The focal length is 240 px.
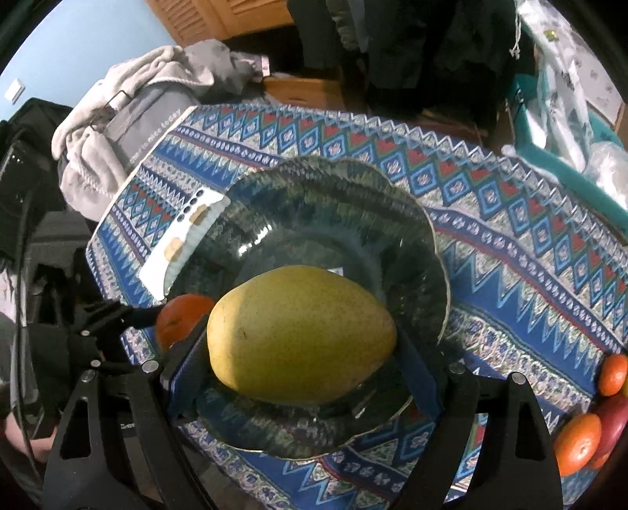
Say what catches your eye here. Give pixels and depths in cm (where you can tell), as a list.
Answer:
- red fruit [612,420]
- yellow-green pear [300,334]: 7.6 cm

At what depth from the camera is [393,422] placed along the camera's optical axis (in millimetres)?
129

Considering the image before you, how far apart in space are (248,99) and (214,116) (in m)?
0.447

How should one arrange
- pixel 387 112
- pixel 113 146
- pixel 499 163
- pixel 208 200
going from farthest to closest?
pixel 387 112
pixel 113 146
pixel 208 200
pixel 499 163

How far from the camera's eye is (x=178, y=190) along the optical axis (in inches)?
13.46

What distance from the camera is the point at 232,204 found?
0.263m

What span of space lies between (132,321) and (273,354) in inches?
6.34

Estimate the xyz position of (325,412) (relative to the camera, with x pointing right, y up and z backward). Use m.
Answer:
(0.017, -0.121, -0.156)

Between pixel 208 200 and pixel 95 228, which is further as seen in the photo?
pixel 95 228

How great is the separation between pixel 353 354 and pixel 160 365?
7.0 centimetres

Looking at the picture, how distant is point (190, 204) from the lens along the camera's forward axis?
0.307 m

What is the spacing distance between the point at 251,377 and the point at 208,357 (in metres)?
0.026

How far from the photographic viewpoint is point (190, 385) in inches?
2.88

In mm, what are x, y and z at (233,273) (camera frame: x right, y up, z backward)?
(-74, -21, -247)

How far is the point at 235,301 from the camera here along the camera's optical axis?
0.291 ft

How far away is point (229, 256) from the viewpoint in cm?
25.9

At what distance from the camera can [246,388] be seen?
79 mm
